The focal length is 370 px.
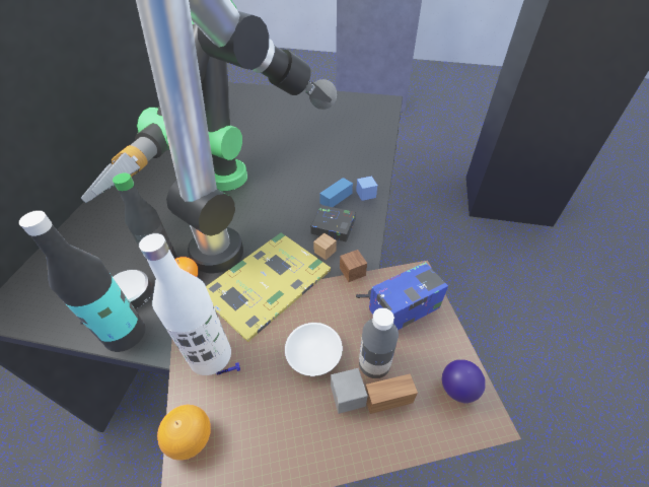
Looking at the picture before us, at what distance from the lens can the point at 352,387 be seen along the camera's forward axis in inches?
23.27

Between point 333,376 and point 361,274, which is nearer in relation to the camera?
point 333,376

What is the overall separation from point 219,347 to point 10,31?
2.457ft

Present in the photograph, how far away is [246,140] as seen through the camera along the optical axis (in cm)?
116.7

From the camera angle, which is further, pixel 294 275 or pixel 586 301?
pixel 586 301

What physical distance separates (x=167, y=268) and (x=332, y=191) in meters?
0.536

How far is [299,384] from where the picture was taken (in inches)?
25.32

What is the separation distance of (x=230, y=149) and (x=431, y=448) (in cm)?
76.5

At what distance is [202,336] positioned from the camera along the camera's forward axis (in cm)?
57.0

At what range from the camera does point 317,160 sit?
1089 mm

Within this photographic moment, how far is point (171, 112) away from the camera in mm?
582

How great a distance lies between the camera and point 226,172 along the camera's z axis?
98.2 centimetres

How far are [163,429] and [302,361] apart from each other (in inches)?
9.37

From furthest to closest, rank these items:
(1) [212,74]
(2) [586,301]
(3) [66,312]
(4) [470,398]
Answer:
1. (2) [586,301]
2. (1) [212,74]
3. (3) [66,312]
4. (4) [470,398]

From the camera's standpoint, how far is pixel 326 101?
2.866ft

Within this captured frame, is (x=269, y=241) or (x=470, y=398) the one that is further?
(x=269, y=241)

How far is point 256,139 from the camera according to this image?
1.171 m

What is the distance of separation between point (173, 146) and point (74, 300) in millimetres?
285

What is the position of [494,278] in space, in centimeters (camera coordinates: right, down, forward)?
(71.4, 14.7, 157.5)

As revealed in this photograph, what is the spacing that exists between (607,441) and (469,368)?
943 millimetres

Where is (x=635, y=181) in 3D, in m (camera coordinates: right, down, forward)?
(1.663, -0.334, 2.003)

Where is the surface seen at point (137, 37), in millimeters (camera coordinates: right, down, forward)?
(-543, -599, 1087)

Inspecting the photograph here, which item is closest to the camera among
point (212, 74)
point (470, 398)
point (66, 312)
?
point (470, 398)
